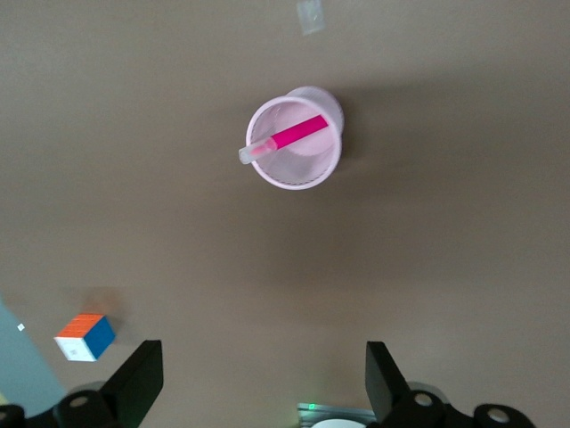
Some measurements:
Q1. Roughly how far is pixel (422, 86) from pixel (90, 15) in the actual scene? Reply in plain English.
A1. About 38.0 centimetres, straight-line.

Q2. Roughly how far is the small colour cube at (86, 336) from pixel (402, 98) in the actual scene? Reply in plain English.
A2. About 63.8 centimetres, straight-line.

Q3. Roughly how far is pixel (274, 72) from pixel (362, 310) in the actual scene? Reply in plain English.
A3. About 35.5 centimetres, straight-line.

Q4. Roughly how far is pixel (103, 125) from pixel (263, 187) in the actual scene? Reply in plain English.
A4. About 22.9 centimetres, straight-line.

